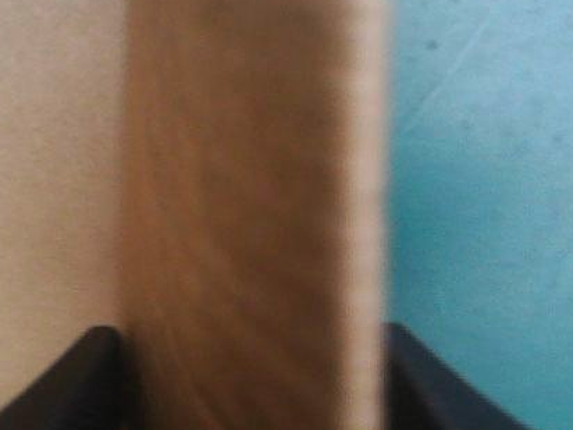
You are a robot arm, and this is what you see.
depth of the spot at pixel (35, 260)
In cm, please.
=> 15.1 cm
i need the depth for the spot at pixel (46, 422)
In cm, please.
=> 8.5 cm
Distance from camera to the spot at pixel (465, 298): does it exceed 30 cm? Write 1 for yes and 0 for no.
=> 0
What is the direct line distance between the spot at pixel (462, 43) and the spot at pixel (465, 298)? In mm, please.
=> 55 mm
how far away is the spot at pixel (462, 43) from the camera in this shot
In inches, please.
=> 5.5 in
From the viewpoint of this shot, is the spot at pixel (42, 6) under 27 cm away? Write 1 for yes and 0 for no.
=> 1
